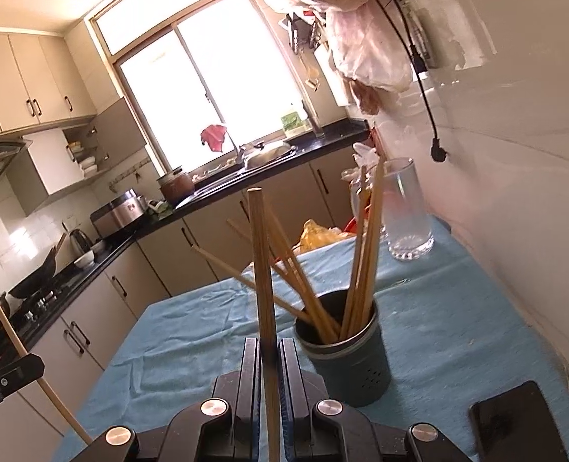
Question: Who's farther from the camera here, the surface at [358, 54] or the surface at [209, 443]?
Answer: The more distant is the surface at [358, 54].

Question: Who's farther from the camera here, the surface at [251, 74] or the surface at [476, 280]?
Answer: The more distant is the surface at [251, 74].

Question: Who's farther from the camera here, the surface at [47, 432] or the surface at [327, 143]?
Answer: The more distant is the surface at [327, 143].

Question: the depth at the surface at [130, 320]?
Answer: Close to 54.1 inches.

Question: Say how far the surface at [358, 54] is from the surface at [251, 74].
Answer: Roughly 58.1 inches.

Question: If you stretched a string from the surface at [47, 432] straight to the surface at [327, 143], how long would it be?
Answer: The distance is about 68.0 inches.

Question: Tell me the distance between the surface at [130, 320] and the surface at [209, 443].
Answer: About 61.9 inches apart.

